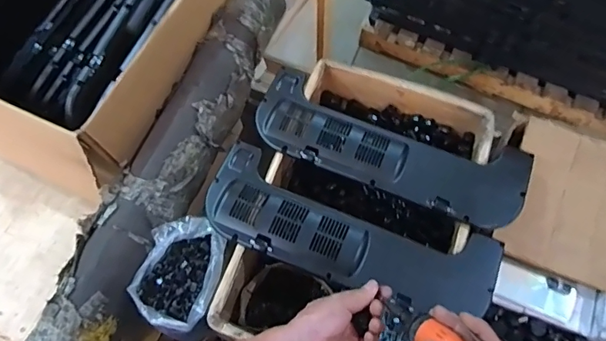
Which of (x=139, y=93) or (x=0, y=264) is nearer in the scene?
(x=139, y=93)

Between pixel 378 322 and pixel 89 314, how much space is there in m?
0.44

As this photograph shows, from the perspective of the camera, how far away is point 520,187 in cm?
75.6

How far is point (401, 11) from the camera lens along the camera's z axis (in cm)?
191.3

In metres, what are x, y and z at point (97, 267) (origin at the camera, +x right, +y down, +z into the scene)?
(-0.327, 0.155, 0.733)

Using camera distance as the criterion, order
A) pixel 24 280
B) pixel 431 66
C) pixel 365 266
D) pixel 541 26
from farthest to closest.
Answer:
1. pixel 431 66
2. pixel 541 26
3. pixel 24 280
4. pixel 365 266

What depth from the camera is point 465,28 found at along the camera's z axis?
6.121ft

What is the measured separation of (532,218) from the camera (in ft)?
2.68

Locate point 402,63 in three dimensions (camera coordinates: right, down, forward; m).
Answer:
(0.415, -0.445, 1.878)

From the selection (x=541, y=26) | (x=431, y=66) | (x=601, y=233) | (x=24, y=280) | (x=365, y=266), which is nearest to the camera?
(x=365, y=266)

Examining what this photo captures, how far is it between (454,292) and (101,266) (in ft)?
1.83

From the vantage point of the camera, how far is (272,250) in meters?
0.72

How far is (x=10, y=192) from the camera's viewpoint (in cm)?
98.7

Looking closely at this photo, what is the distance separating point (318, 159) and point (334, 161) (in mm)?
29

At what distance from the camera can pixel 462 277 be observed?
2.300 ft

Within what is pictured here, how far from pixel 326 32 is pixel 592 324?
113.7cm

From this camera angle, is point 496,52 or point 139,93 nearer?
point 139,93

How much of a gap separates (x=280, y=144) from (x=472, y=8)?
1.39m

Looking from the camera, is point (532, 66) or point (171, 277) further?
point (532, 66)

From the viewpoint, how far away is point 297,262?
2.342 ft

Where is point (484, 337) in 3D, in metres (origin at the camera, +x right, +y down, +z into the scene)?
(0.192, 0.178, 0.480)

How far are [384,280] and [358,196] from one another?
24.8 cm

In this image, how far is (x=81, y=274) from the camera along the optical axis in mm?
730
